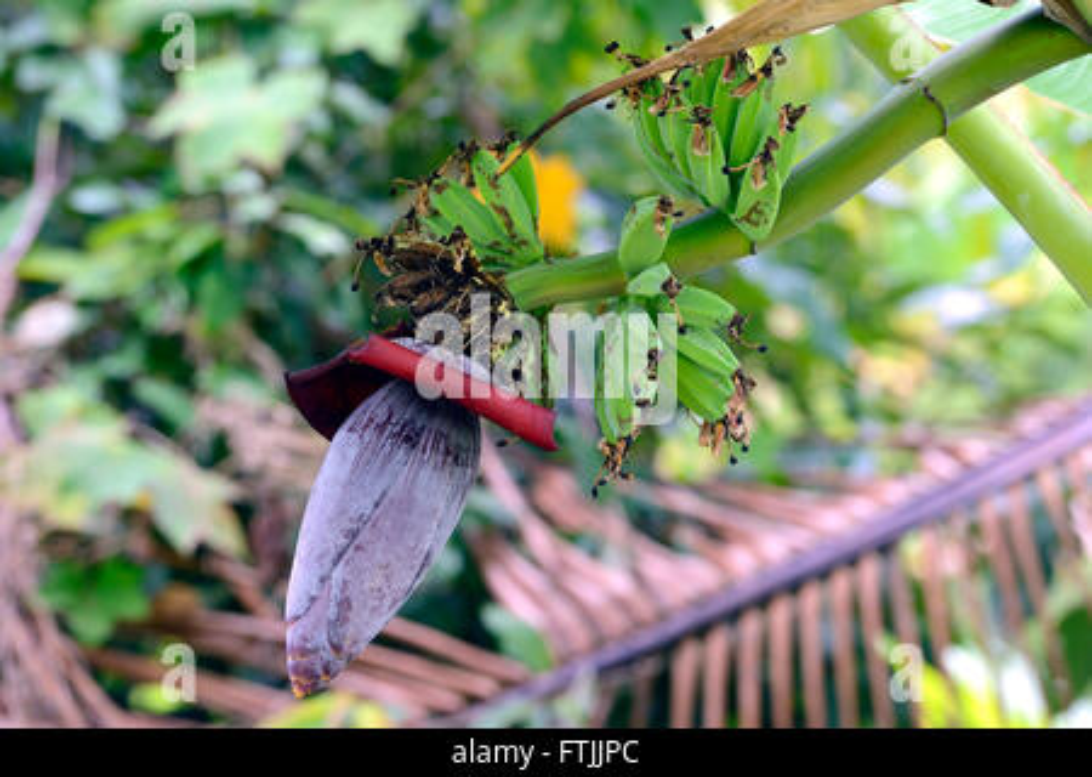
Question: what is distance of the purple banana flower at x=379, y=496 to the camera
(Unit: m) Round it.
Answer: 0.90 meters

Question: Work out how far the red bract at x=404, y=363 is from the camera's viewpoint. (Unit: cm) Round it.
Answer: 87 centimeters

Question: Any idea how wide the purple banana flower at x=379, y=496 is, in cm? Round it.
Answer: 8 centimeters

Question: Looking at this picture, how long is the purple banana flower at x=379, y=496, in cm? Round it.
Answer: 21 centimeters

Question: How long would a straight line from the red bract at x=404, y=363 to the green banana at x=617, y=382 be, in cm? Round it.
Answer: 15 centimeters

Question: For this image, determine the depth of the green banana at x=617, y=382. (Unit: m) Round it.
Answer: 0.96 meters

